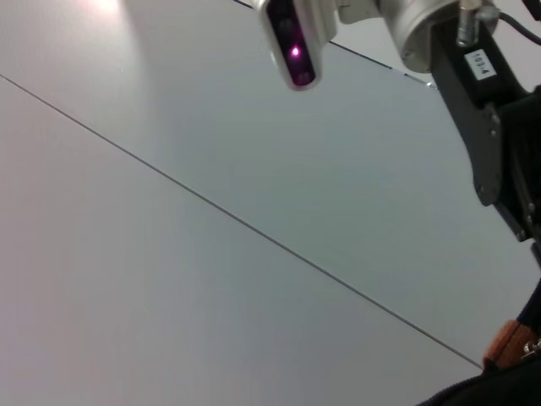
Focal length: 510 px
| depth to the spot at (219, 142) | 70 cm |
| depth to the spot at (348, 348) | 52 cm |
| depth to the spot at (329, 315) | 54 cm |
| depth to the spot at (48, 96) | 74 cm |
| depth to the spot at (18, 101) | 73 cm |
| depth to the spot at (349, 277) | 57 cm |
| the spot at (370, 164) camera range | 69 cm |
